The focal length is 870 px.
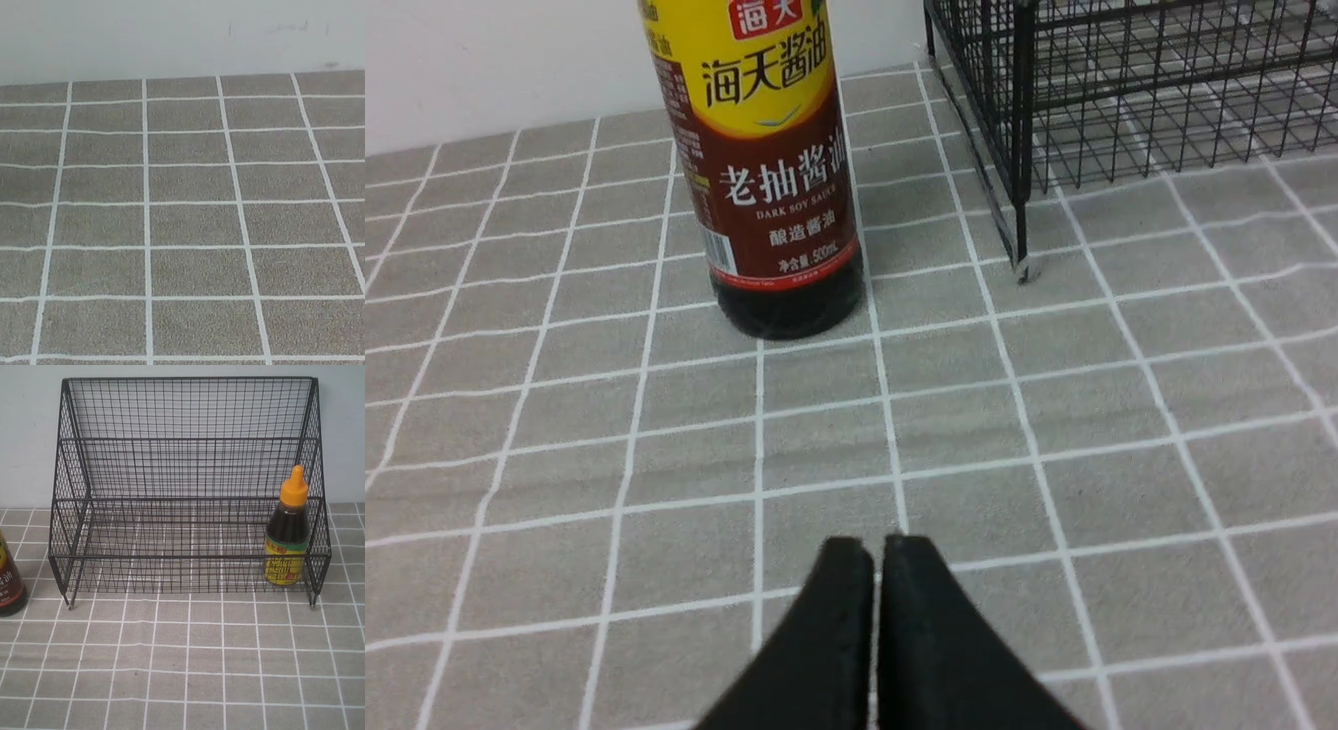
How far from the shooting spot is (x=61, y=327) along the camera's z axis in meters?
0.376

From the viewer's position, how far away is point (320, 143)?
51.9 centimetres

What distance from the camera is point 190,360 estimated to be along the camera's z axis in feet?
1.190

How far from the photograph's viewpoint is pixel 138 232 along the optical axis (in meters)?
0.439

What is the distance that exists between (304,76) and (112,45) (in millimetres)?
127

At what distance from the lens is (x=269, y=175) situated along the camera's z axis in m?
0.489

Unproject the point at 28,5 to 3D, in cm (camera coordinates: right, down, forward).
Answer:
(-9.8, -11.3, 55.9)

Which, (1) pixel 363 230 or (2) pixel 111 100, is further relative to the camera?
(2) pixel 111 100

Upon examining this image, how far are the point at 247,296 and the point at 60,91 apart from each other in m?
0.231

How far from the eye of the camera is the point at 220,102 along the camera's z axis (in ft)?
1.839

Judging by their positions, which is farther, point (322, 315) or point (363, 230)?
point (363, 230)

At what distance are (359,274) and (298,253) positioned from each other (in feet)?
0.099

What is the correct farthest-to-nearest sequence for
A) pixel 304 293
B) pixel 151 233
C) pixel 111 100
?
1. pixel 111 100
2. pixel 151 233
3. pixel 304 293

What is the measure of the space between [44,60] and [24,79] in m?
0.020

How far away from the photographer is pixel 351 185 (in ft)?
1.583

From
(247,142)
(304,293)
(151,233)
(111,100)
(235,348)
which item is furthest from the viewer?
(111,100)

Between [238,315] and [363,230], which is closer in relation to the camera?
[238,315]

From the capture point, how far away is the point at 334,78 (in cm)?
59.2

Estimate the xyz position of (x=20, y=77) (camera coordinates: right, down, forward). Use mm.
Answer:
(-108, -71, 585)

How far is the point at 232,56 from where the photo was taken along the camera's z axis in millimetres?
591

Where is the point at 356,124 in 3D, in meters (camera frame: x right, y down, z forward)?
(0.102, -0.034, 0.540)

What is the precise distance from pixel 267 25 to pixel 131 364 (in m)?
0.294

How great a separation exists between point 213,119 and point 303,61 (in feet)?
0.302
